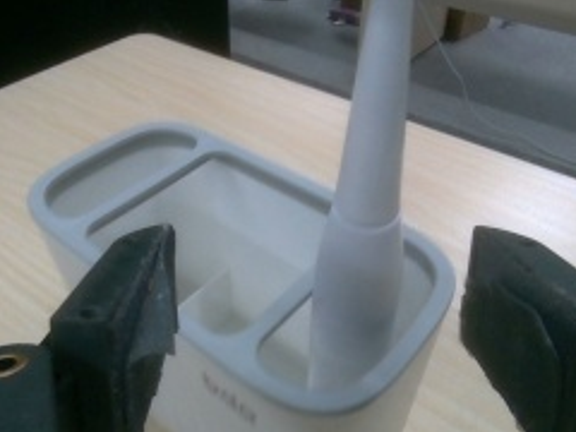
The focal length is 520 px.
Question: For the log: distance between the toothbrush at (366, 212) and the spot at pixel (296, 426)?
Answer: 0.058 metres

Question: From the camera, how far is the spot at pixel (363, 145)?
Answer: 0.109 metres

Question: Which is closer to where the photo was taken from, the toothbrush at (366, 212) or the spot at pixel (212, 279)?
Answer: the toothbrush at (366, 212)

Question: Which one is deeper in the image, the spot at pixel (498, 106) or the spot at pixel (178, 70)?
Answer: the spot at pixel (498, 106)

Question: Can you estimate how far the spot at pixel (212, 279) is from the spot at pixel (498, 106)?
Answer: 1.822 metres

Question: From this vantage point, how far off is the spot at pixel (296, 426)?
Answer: 0.131 metres

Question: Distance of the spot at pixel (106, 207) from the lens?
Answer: 0.183 metres

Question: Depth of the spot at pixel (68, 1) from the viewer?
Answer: 1.068 metres

